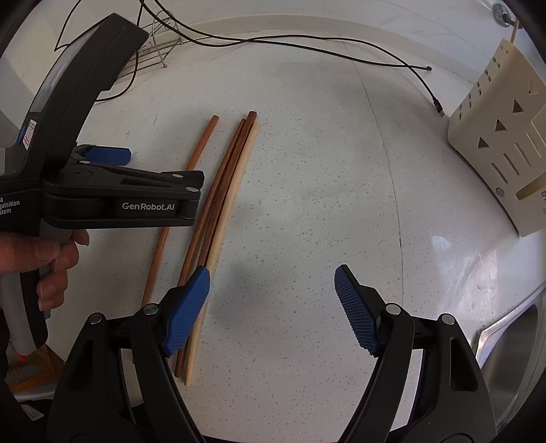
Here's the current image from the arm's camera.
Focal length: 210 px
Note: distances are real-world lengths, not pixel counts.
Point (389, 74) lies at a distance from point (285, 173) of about 24.0 cm.
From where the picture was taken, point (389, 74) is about 22.0 cm away.
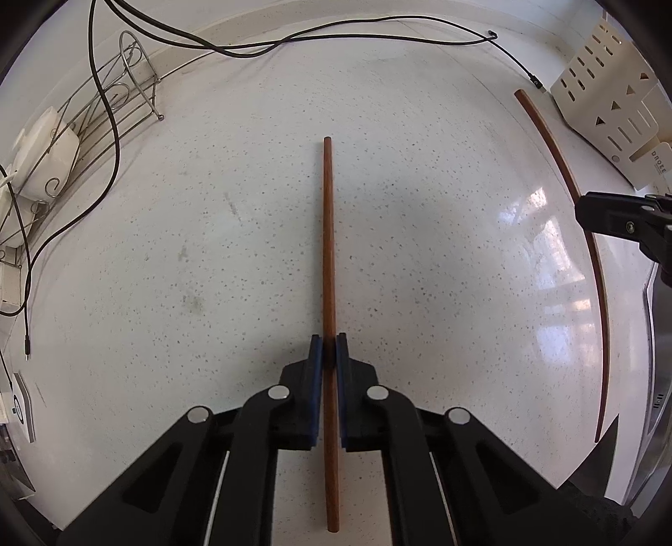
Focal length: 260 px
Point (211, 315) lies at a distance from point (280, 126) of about 13.4 cm.
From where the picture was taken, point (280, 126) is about 15.5 cm away.
